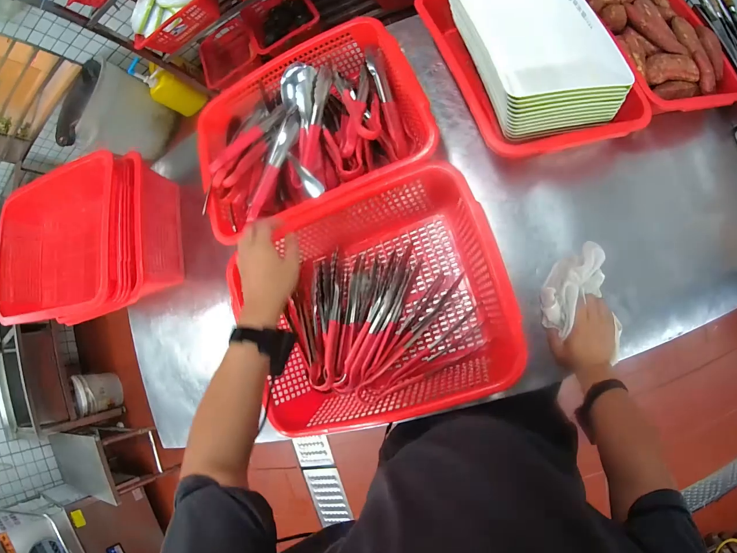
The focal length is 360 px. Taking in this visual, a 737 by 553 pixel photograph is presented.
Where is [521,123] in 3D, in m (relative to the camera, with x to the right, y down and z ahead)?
(0.224, -0.226, 0.452)

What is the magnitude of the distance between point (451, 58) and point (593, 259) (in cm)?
40.8

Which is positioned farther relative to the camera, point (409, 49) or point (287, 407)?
point (409, 49)

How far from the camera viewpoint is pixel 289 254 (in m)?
0.49

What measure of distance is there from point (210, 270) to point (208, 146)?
290 mm

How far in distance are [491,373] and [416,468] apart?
0.590 ft

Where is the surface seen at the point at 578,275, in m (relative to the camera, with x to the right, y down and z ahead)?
(0.337, -0.007, 0.499)

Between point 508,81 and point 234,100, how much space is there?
21.23 inches

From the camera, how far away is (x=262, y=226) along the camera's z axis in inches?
19.34

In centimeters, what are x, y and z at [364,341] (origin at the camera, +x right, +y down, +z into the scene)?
(-0.6, 10.8, 58.5)

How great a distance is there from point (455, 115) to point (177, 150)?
73.6 cm

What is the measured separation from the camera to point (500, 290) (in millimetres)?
466

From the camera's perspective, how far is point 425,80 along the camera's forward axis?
634 millimetres

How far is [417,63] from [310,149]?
311 mm

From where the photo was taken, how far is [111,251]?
583 millimetres

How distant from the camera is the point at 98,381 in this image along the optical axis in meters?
1.95

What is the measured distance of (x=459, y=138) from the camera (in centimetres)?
60.8

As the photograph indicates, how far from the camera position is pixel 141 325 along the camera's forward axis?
857mm

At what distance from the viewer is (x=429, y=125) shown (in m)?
0.51
